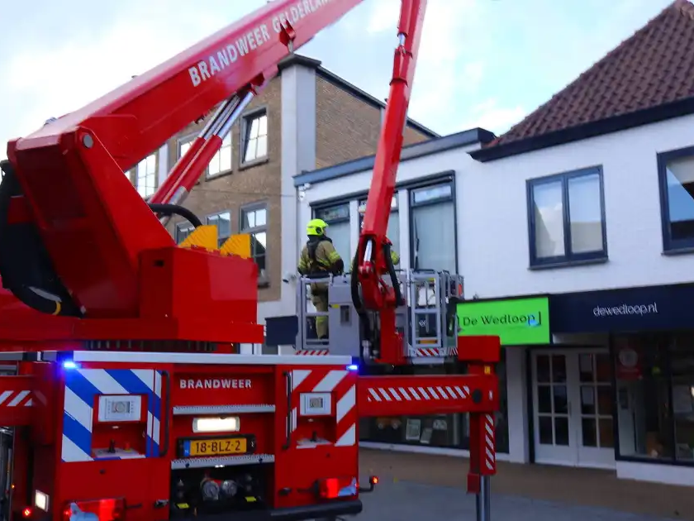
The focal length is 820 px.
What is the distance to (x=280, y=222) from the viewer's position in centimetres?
1836

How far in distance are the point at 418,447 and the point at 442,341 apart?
5.65m

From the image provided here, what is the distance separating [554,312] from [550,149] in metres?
2.73

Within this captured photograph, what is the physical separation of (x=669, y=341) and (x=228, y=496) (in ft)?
29.3

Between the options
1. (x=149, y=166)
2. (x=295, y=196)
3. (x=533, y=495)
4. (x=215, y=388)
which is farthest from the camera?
(x=149, y=166)

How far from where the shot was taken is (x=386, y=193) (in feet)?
28.6

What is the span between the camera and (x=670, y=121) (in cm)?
1212

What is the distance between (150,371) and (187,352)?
60 cm

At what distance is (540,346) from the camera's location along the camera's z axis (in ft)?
46.3

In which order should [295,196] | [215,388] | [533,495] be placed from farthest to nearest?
[295,196] > [533,495] > [215,388]

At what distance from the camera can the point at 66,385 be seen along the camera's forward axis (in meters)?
4.46

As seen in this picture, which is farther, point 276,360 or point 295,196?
point 295,196

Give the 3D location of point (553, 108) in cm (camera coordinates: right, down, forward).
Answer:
(356, -261, 1422)

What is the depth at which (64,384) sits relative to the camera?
14.6ft

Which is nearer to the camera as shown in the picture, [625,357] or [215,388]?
[215,388]

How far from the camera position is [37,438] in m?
4.66

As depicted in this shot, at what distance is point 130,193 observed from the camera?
17.0ft

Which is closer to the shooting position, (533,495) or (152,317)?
(152,317)

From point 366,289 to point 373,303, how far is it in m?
0.19

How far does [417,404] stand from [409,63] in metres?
4.89

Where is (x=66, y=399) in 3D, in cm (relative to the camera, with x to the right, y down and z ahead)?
(-155, 77, 446)

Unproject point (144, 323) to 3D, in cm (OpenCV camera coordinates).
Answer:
(-133, 42, 532)

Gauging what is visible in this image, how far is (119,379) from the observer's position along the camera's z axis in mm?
4646
